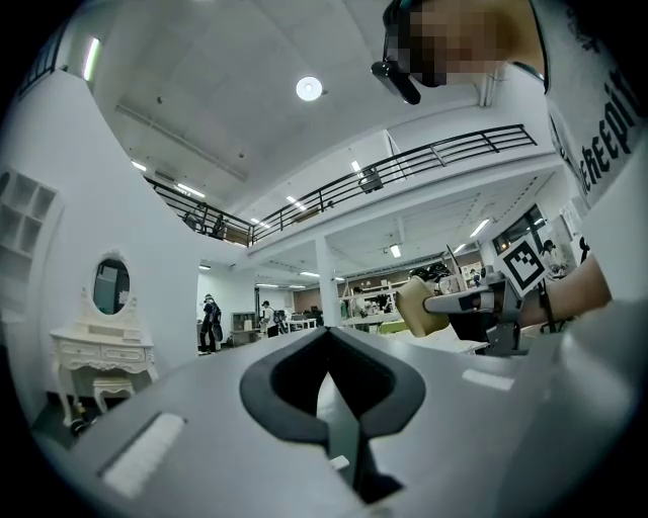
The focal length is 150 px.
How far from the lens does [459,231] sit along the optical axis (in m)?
3.67

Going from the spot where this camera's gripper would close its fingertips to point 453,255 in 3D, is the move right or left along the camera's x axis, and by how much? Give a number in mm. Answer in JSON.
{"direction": "right", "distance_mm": 1804}

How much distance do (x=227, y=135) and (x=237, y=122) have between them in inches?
20.50

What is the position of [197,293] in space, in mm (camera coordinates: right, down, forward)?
(-3337, 1048, 3280)

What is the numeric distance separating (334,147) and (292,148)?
1.49 metres

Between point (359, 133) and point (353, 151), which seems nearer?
point (359, 133)

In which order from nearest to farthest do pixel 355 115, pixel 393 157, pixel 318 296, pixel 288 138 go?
pixel 393 157 → pixel 355 115 → pixel 288 138 → pixel 318 296

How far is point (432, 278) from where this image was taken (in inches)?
75.95

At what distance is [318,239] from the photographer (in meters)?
2.91

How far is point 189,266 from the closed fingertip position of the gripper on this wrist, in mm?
2227

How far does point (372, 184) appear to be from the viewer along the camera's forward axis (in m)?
2.86

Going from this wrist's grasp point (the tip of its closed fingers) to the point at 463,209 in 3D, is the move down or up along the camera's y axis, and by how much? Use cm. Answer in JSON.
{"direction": "up", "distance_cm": 106.1}

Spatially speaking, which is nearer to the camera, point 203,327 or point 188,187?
point 203,327

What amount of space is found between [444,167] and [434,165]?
14.81 inches

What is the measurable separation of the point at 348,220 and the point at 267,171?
3817mm

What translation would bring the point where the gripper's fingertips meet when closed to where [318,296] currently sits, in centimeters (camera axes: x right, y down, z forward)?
(-31.5, 190.1, 671.1)

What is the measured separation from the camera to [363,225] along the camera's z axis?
8.767 ft

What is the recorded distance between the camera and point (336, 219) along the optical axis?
280.4 centimetres

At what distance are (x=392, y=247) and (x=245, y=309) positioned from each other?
187.87 inches

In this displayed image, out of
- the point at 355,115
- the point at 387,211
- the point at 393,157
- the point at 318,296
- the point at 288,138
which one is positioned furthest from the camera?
the point at 318,296

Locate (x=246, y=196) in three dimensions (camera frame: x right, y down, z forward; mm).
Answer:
(-2886, -2113, 5083)

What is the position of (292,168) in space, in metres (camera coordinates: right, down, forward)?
(-0.978, -2.542, 4.140)

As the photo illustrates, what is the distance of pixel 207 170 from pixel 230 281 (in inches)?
158.50

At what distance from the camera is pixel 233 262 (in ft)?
13.14

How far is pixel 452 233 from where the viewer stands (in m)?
3.81

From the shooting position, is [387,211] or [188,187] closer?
[387,211]

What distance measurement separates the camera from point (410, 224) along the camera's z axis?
3.21 meters
